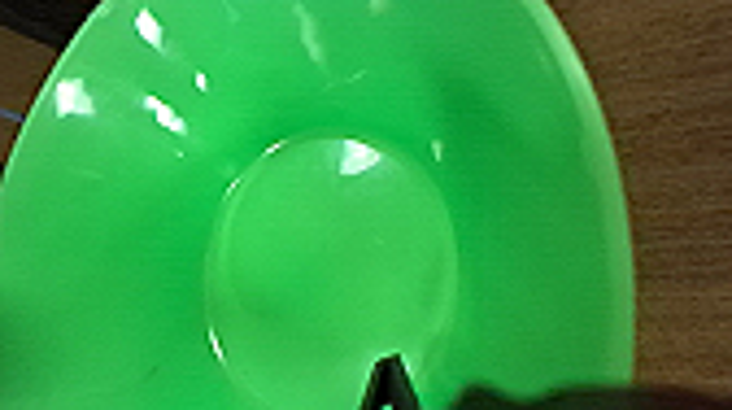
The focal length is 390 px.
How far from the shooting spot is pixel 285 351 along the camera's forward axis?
189 mm

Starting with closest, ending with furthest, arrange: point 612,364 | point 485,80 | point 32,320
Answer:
point 612,364, point 485,80, point 32,320

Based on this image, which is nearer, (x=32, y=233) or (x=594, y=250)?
(x=594, y=250)

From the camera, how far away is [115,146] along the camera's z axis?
18.1 centimetres

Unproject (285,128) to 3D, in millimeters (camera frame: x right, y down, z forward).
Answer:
(-39, -37, 193)

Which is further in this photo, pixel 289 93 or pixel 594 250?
pixel 289 93

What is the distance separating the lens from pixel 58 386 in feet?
0.55

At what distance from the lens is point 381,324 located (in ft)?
0.56

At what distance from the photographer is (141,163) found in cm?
18.6

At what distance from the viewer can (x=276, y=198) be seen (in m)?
0.20

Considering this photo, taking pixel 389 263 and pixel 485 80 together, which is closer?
pixel 485 80

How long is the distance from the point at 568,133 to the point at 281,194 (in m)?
0.15

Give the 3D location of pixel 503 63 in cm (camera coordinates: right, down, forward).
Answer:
(3.3, -3.4, 9.3)

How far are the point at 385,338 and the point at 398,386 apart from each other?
3.07 inches

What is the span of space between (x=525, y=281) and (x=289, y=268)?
0.389 feet

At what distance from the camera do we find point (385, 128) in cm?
17.2

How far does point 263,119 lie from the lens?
0.625ft

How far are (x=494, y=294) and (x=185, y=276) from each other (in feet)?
0.51

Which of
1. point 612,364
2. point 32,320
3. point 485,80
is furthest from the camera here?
point 32,320

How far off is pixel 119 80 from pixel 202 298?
0.363 ft

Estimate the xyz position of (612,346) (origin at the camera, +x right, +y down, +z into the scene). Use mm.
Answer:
(44, 25, 70)

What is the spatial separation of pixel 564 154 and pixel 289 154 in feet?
0.46

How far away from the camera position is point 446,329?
15.0 cm
